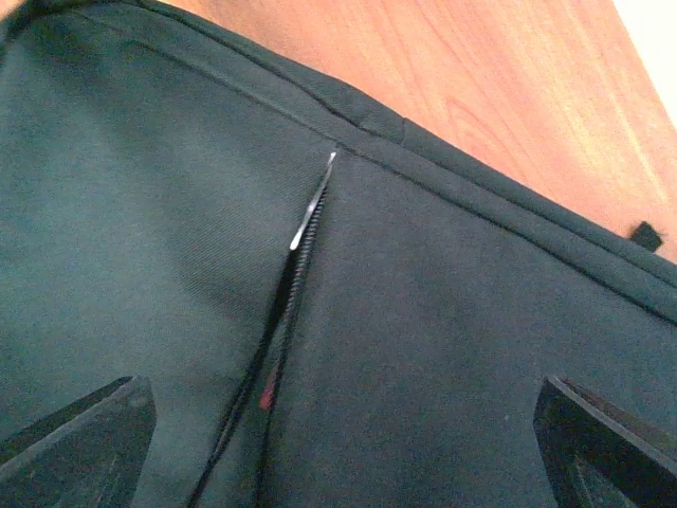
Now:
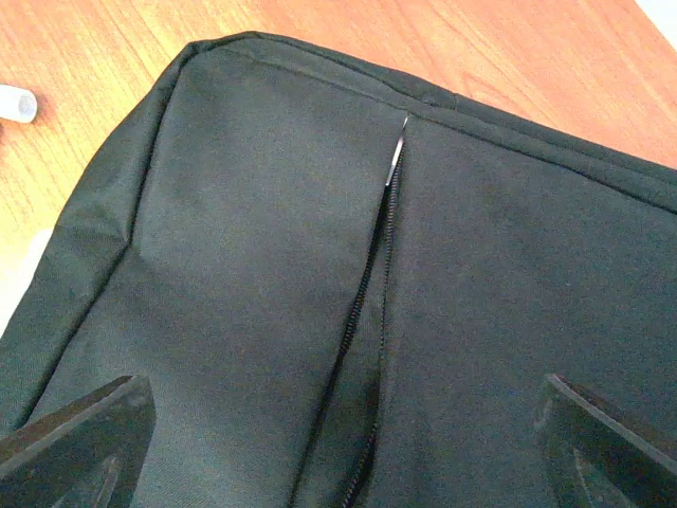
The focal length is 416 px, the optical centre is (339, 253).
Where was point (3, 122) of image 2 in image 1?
out of view
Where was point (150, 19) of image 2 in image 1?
out of view
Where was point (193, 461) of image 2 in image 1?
out of view
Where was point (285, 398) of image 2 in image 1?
out of view
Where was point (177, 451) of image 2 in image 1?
out of view
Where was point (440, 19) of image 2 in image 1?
[428, 25]
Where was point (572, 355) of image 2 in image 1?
out of view
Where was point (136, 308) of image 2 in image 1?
out of view
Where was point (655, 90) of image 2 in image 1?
[637, 139]
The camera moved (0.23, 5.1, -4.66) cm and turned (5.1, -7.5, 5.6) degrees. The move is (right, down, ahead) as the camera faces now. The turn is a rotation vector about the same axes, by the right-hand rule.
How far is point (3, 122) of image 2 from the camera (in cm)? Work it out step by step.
Same point in image 1: out of view, so can't triangulate
Estimated depth ~ 25.7 cm
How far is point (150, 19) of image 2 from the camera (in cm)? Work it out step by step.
Same point in image 1: out of view, so can't triangulate
Estimated depth ~ 29.2 cm
